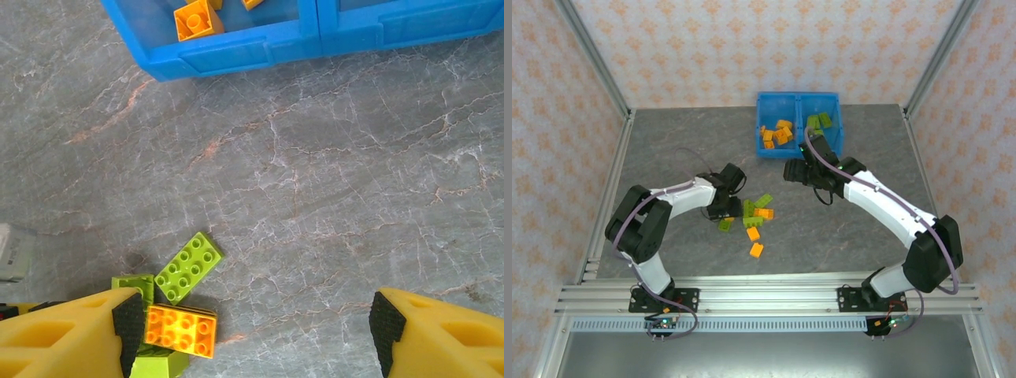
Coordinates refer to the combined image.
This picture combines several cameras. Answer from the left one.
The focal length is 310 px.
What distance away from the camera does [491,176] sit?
0.720 ft

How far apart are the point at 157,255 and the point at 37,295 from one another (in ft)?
0.519

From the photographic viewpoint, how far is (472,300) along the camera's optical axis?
0.213 meters

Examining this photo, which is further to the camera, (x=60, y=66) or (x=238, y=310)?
(x=60, y=66)

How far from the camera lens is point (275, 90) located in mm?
279

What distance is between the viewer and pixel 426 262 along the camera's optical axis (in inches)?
8.85

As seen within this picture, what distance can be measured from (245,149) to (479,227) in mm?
191

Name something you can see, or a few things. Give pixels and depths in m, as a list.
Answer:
- orange oblong brick [181,330]: 0.256 m
- blue bin [236,54]: 0.244 m
- oblong lime brick [186,265]: 0.272 m

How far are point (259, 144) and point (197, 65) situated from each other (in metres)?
0.086

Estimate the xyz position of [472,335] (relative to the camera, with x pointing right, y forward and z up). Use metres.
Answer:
(0.050, 0.070, -0.034)

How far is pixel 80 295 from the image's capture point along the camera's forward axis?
31.5 centimetres

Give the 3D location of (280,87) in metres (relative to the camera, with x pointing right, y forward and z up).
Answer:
(0.023, 0.278, 0.089)

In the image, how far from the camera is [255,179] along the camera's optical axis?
0.897ft

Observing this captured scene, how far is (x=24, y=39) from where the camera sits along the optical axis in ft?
1.291

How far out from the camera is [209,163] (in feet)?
0.950

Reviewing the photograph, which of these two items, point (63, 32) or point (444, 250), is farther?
point (63, 32)

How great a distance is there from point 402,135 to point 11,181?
42.9cm

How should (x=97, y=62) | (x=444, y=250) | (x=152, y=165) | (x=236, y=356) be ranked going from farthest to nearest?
(x=97, y=62), (x=152, y=165), (x=236, y=356), (x=444, y=250)
